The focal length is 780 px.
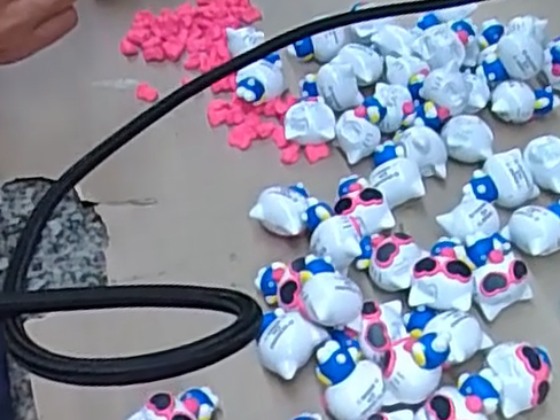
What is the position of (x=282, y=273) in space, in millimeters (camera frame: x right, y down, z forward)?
(1, 27, 334)

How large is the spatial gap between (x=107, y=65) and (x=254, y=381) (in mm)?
219

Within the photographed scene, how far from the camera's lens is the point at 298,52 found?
0.437 metres

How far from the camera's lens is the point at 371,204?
13.94 inches

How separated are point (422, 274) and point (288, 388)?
7.2 centimetres

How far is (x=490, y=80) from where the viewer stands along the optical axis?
1.329 ft

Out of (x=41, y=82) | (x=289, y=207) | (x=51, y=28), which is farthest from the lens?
(x=41, y=82)

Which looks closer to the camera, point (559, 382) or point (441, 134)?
point (559, 382)

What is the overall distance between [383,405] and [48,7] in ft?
0.811

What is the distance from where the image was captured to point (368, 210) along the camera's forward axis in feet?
1.161

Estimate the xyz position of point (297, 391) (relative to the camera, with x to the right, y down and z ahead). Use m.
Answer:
(0.007, 0.075, 0.322)

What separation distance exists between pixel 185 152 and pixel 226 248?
0.069 m

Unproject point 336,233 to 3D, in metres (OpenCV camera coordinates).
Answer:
(0.024, 0.010, 0.332)

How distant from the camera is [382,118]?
389 millimetres

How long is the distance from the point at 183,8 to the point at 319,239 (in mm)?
200

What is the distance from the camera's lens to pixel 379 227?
0.353 metres

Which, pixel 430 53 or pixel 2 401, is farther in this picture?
pixel 2 401

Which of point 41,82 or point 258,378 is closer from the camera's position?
point 258,378

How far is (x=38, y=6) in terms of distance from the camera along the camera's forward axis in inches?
15.00

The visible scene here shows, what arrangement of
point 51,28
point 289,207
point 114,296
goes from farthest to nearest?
point 51,28, point 289,207, point 114,296

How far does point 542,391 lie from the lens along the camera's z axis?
0.982ft

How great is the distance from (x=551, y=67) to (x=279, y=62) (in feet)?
0.467

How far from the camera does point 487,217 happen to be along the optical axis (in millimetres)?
345
